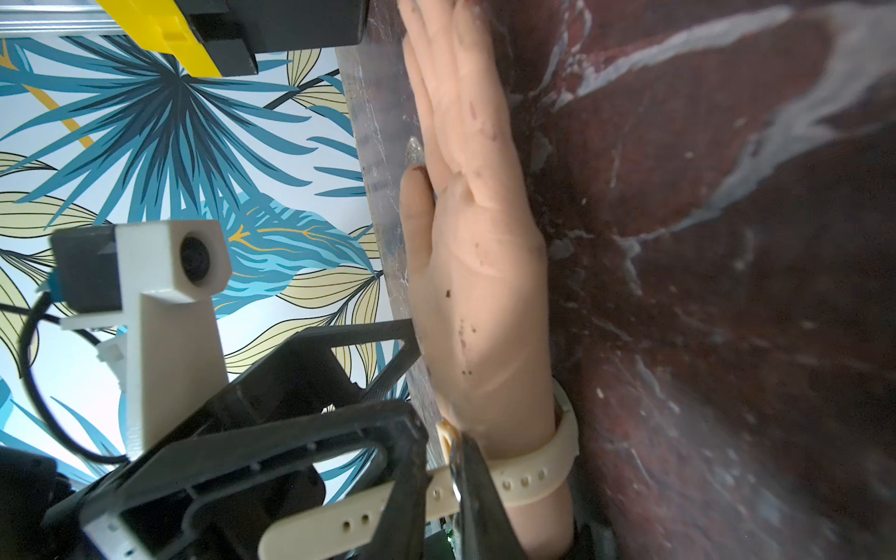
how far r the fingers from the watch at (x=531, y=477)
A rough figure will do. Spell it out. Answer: three centimetres
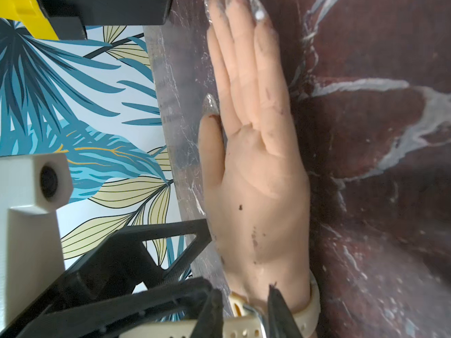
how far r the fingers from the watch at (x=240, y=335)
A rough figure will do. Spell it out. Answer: three centimetres
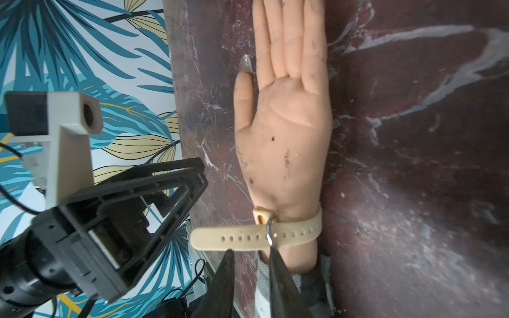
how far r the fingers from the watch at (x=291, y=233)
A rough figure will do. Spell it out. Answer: three centimetres
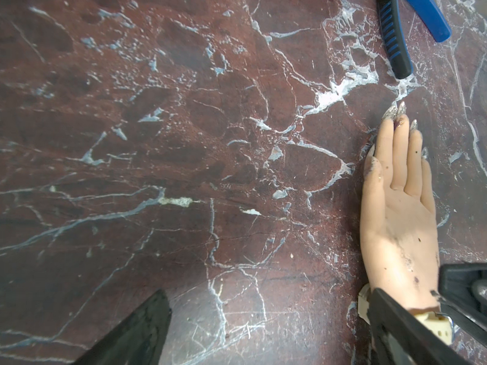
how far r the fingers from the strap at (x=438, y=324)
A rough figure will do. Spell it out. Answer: fifteen centimetres
